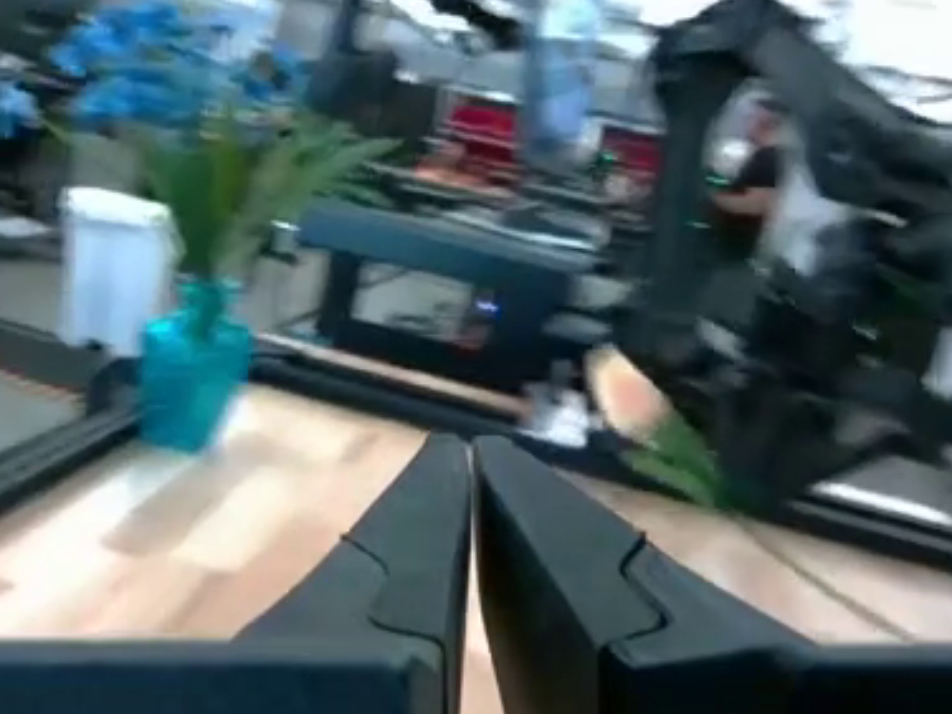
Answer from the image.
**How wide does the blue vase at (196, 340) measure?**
Probably around 7.7 centimeters.

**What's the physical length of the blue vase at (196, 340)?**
Best guess, 13.3 centimeters.

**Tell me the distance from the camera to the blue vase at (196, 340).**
I'd say 60.1 centimeters.

